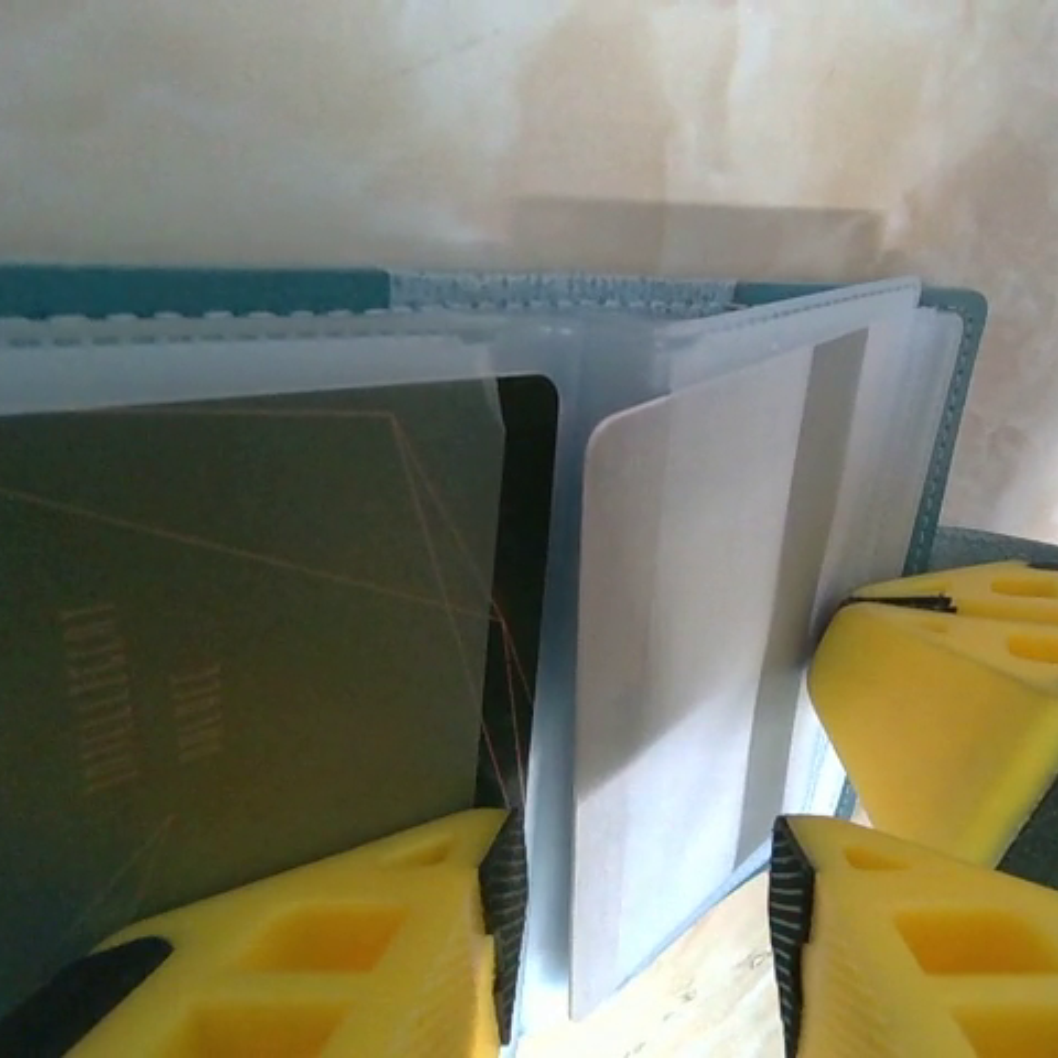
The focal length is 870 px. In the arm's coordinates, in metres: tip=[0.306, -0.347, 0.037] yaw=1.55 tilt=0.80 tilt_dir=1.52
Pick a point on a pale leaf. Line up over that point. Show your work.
Pale leaf: pixel (702, 662)
Where the gripper would land: (602, 816)
Offset right in the picture ≈ 0.017 m
Offset up in the picture ≈ 0.012 m
Picture right, in the arm's axes = (cos(yaw), sin(yaw)) = (cos(1.55), sin(1.55)) = (0.021, 1.000)
Picture up, in the arm's axes = (-sin(yaw), cos(yaw)) = (-1.000, 0.021)
Move = offset right * picture right + offset up * picture up = 0.017 * (0.021, 1.000) + 0.012 * (-1.000, 0.021) = (-0.012, 0.017) m
Goal = tip + move = (0.306, -0.347) + (-0.012, 0.017) = (0.294, -0.330) m
Distance to move = sqrt((-0.012)^2 + 0.017^2) = 0.021 m
Lined up already (within 0.02 m)? 0.021 >= 0.02, so no
